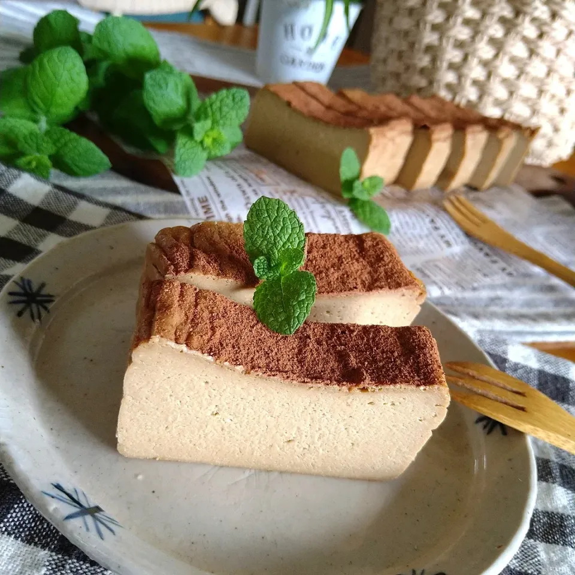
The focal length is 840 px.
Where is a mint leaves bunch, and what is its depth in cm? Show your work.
Position in the image: (278, 265)
Edge pixels: (264, 196), (289, 335)
Span in pixels = √((289 - 264)² + (335 - 196)²) = 141 px
Actual span ≈ 3.6 cm
Depth = focal length · actual span / span in pixels = 840 · 3.6 / 141 = 21.4 cm
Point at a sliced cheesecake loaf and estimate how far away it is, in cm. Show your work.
Position in the image: (275, 390)
Edge pixels: (127, 371), (445, 411)
Span in pixels = √((445 - 127)² + (411 - 371)²) = 321 px
Actual span ≈ 8.1 cm
Depth = focal length · actual span / span in pixels = 840 · 8.1 / 321 = 21.2 cm
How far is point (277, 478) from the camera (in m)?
0.218
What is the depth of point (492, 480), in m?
0.220
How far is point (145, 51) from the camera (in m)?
0.306
